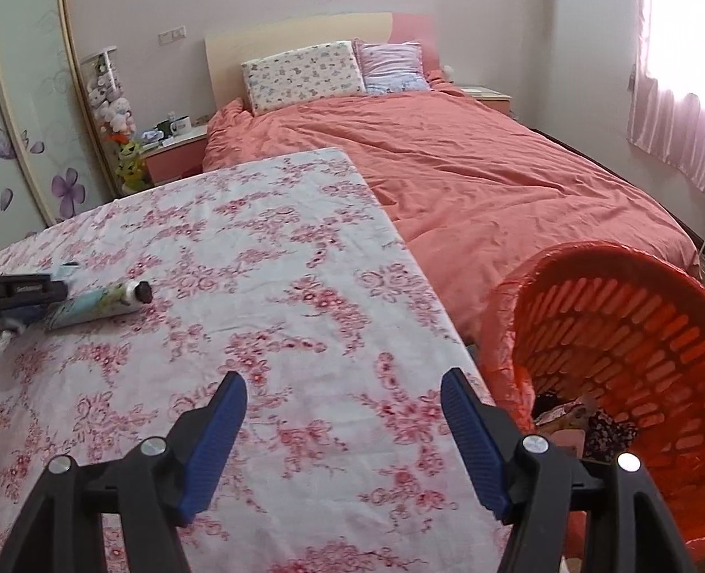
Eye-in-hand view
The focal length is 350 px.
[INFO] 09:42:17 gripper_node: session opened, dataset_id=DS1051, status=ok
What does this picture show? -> A bedroom seen from behind two dark gripper fingers, with a flower-patterned cloth in front, a plastic basket on the right and a bed at the back.
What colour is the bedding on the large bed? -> Coral pink
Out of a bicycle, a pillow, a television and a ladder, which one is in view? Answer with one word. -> Pillow
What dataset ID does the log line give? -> The dataset ID is DS1051.
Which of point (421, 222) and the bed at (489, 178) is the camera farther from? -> I'd go with the bed at (489, 178).
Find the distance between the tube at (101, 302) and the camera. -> Close to 21.2 cm.
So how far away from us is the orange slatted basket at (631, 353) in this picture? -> Somewhere near 28.7 cm.
